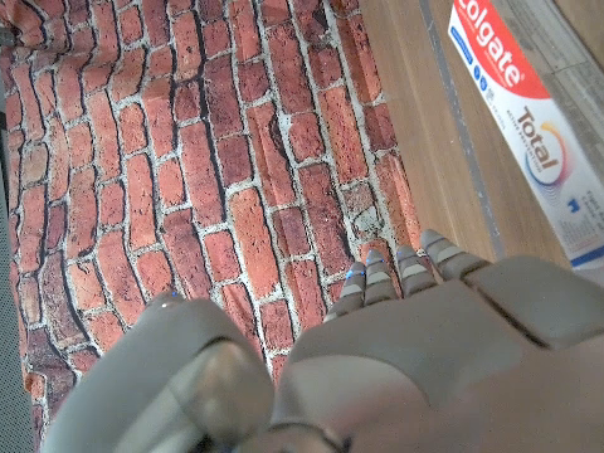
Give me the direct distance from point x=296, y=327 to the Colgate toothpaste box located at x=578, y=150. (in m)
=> 0.473 metres
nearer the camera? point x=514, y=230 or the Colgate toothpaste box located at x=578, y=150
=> the Colgate toothpaste box located at x=578, y=150
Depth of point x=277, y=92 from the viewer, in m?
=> 0.555 metres
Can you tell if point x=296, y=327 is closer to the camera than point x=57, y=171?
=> yes
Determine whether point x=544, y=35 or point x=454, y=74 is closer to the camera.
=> point x=544, y=35
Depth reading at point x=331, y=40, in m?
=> 0.560 metres
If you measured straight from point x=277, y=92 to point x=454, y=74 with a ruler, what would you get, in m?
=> 0.385 metres
